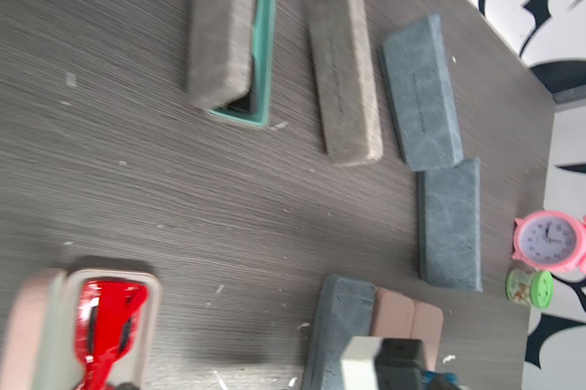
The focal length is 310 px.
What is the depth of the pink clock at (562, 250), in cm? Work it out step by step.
Real size ≈ 9.6 cm
Edge pixels: (560, 271), (566, 214)
Apparent size = √((566 − 560)² + (271 − 214)²) = 57 px
Distance from the camera = focal length × real size / apparent size = 310 × 9.6 / 57 = 52.2 cm
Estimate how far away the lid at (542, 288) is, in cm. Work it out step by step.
Real size ≈ 6.7 cm
Edge pixels: (542, 270), (542, 309)
Apparent size = 309 − 270 = 39 px
Distance from the camera = focal length × real size / apparent size = 310 × 6.7 / 39 = 53.3 cm
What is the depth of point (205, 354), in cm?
29.3
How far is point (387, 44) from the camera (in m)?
0.38
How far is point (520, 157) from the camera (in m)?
0.61
